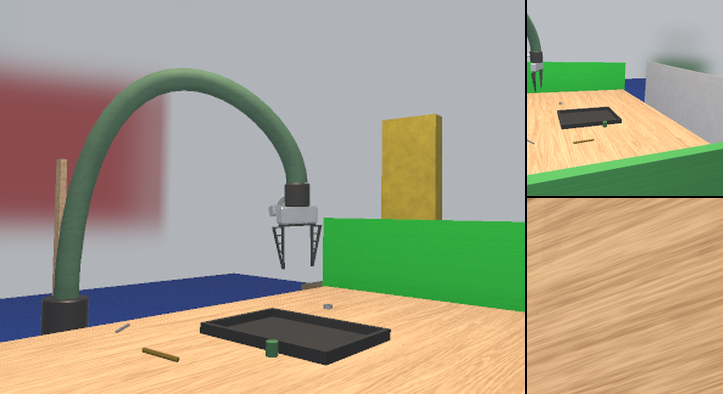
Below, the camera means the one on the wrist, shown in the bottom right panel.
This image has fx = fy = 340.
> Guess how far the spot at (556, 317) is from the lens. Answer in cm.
20.4cm
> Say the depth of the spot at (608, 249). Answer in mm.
197mm
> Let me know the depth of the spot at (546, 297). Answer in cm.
19.9cm
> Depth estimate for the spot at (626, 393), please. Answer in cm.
22.5cm
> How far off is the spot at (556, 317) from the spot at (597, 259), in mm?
43mm
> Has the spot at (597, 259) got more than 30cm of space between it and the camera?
no
